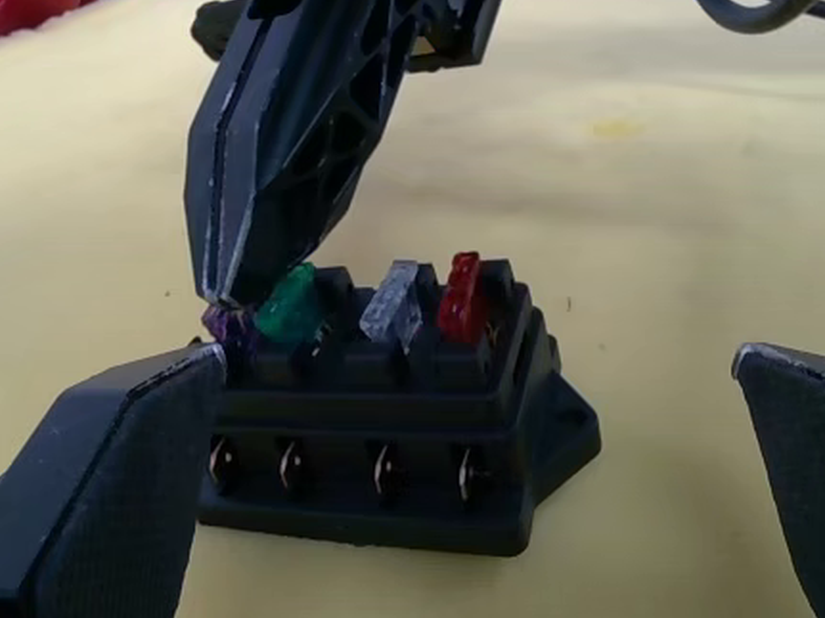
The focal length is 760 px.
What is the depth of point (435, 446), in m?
0.13
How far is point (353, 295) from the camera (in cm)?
14.4
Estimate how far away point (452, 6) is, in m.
0.17
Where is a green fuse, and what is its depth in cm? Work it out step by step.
Position in the image: (291, 316)
Opposite edges: (272, 341), (314, 287)
Apparent span = √((314 - 272)² + (341 - 287)²) = 68 px
Physical span ≈ 1.3 cm
Distance = focal length × physical span / apparent span = 760 × 1.3 / 68 = 14.5 cm
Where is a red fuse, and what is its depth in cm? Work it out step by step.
Position in the image: (462, 307)
Opposite edges: (462, 253), (462, 341)
Apparent span = 341 - 253 = 88 px
Physical span ≈ 1.6 cm
Distance = focal length × physical span / apparent span = 760 × 1.6 / 88 = 13.8 cm
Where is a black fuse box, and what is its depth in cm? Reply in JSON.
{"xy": [353, 441], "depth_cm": 13.4}
